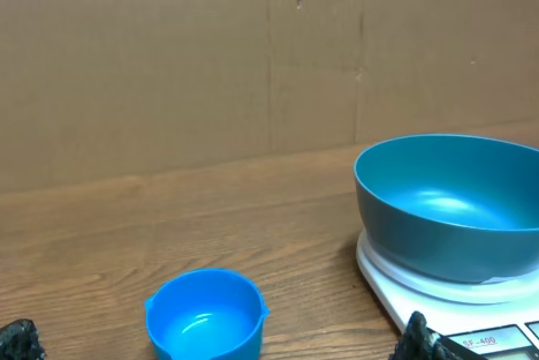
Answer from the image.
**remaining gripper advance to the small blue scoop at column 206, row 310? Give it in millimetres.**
176 millimetres

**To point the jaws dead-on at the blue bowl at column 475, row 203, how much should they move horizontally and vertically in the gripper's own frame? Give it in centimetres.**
right: 24.0 centimetres, down: 8.0 centimetres

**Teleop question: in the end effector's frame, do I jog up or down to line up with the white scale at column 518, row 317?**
down

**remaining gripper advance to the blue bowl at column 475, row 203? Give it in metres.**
0.252 metres

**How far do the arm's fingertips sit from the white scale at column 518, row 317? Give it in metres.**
0.281 metres

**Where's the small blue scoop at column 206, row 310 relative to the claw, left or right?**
left

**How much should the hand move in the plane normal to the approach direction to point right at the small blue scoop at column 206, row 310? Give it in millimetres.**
left: 15 millimetres, down: 145 millimetres

